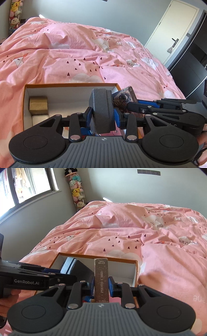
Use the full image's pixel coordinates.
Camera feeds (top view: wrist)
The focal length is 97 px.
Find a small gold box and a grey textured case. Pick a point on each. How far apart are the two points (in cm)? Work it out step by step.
Small gold box: pixel (38, 107), depth ≈ 22.5 cm
Grey textured case: pixel (102, 109), depth ≈ 14.0 cm
Offset across the image ≈ 18.6 cm
Depth offset = 22.5 - 14.0 = 8.5 cm
Straight-line distance = √(offset across the image² + depth offset²) = √(18.6² + 8.5²) = 20.5 cm
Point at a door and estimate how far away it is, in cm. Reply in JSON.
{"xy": [174, 32], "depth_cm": 150.0}
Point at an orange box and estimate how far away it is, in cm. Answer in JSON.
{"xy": [70, 85], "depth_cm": 26.4}
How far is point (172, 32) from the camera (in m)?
1.56
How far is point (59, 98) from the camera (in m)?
0.29
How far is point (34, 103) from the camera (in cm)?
22.4
